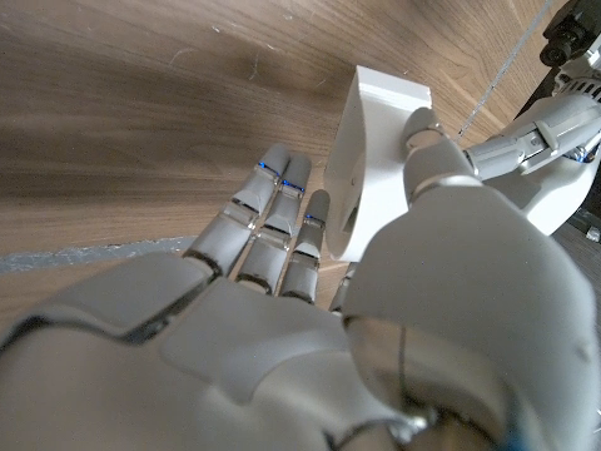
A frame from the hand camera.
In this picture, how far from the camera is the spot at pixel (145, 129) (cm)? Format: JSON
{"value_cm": 22.2}

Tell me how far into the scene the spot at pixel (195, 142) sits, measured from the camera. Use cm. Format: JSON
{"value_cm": 24.9}

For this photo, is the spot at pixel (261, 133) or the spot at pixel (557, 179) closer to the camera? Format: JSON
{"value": "spot at pixel (557, 179)"}

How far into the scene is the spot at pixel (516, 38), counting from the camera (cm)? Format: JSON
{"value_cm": 43.6}

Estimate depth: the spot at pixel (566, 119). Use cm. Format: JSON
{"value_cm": 16.7}

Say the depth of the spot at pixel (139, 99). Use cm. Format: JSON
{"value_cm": 20.9}

